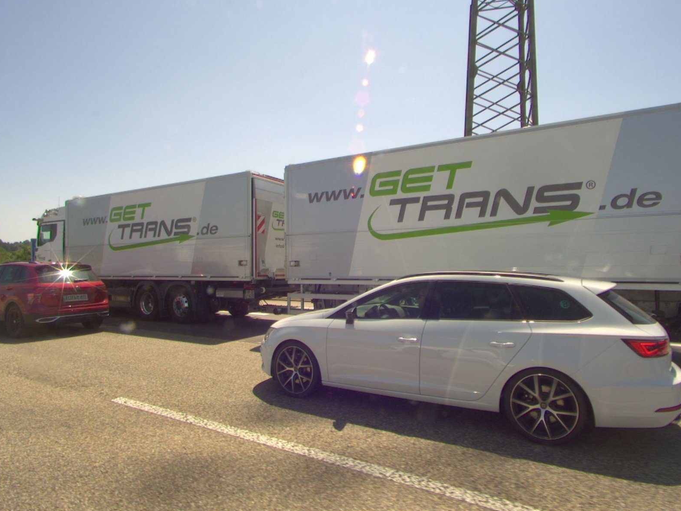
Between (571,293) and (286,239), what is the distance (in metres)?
6.36

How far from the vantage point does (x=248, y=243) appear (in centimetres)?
992

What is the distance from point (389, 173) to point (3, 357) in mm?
7342

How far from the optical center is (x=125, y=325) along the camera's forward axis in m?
10.8

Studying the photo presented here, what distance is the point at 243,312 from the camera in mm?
12855

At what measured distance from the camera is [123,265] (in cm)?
1246

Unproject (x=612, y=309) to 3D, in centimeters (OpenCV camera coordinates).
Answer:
(228, 43, 355)

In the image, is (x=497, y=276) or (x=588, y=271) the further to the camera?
(x=588, y=271)

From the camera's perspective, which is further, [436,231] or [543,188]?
[436,231]

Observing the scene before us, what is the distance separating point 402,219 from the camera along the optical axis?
7.95 metres

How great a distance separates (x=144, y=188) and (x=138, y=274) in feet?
7.61

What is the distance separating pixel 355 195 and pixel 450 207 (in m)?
1.94

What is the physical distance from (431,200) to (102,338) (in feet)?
23.8

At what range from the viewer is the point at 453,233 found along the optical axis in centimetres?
746

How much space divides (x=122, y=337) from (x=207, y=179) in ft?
13.4

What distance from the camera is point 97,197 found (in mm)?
13212

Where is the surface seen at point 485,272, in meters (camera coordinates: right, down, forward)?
(1.57, 0.18, 4.60)

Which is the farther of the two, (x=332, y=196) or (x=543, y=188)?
(x=332, y=196)

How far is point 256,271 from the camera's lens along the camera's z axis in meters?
9.87

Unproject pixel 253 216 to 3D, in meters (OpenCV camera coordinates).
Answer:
(-2.02, -0.87, 9.84)

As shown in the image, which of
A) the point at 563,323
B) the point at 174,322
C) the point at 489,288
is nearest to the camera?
the point at 563,323

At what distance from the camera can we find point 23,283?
920 centimetres

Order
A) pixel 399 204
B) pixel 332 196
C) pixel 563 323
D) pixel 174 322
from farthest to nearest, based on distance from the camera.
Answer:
pixel 174 322 > pixel 332 196 > pixel 399 204 > pixel 563 323
